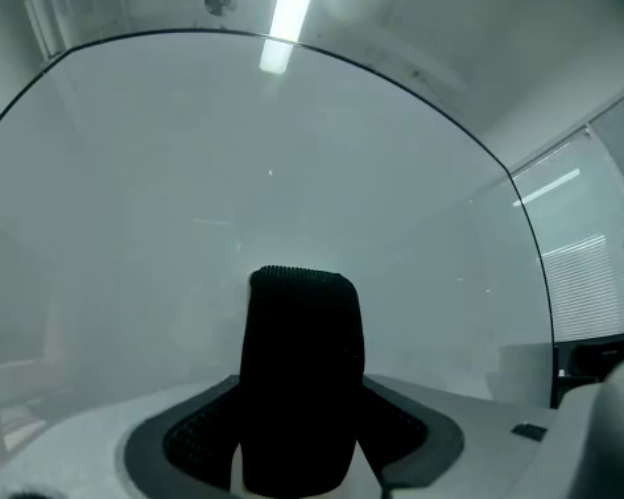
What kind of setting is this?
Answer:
An indoor room, possibly an office
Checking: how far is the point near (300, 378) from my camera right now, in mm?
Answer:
68 mm
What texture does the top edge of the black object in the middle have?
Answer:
Its top edge has a row of fine ridges.
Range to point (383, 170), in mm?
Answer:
176 mm
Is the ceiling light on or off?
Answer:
On
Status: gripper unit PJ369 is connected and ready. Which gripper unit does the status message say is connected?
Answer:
The connected gripper unit is PJ369.
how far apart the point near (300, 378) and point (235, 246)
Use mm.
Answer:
73 mm
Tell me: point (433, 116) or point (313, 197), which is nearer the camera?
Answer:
point (313, 197)
